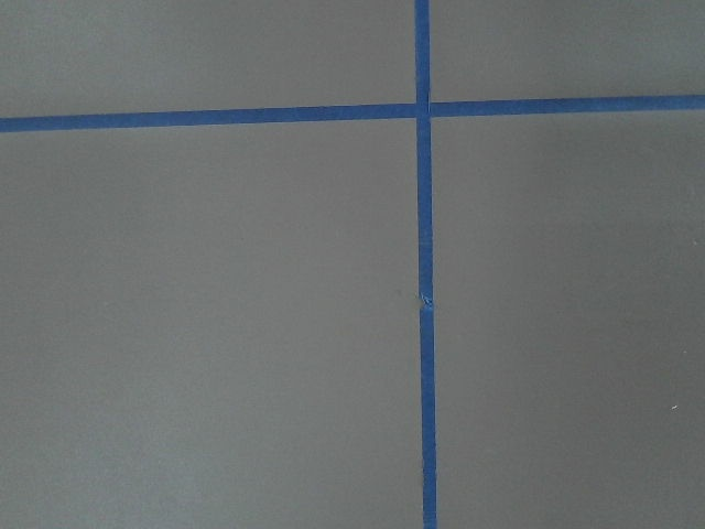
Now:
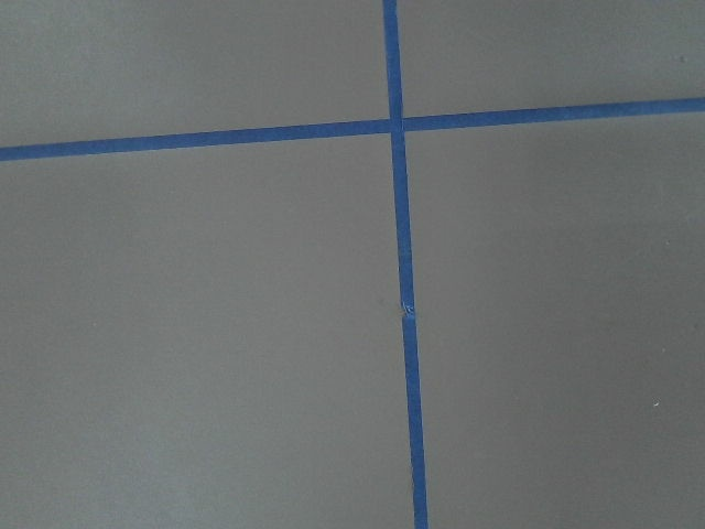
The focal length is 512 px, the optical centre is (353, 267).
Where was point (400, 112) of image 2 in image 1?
[427, 97]
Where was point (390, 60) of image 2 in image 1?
[419, 41]
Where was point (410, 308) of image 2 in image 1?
[428, 299]
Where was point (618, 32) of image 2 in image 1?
[656, 22]
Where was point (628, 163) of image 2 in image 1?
[659, 159]
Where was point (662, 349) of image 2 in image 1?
[683, 351]
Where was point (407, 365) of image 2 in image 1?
[422, 357]
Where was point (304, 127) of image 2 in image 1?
[327, 108]
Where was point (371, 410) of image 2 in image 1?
[384, 401]
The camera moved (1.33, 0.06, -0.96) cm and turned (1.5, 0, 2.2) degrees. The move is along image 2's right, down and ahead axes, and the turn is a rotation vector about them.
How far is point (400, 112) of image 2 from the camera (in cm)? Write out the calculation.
Same point in image 1: (427, 97)
Lens distortion: small
Corrected for the turn = (427, 97) rotated by (-1.5, 0, -2.2) degrees = (420, 109)
Disparity in x = 420 - 400 = 20 px
Pixels from centre = 420 - 353 = 67 px
Depth = (focal length · move right - pixels from centre · move ahead) / disparity = (512 · 1.33 - 67 · (-0.96)) / 20 = (680.96 - (-64.32)) / 20 = 745.28 / 20 = 37.3 cm
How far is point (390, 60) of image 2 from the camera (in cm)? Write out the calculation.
Same point in image 1: (419, 41)
Lens distortion: small
Corrected for the turn = (419, 41) rotated by (-1.5, 0, -2.2) degrees = (410, 55)
Disparity in x = 410 - 390 = 20 px
Pixels from centre = 410 - 353 = 57 px
Depth = (focal length · move right - pixels from centre · move ahead) / disparity = (512 · 1.33 - 57 · (-0.96)) / 20 = (680.96 - (-54.72)) / 20 = 735.68 / 20 = 36.8 cm
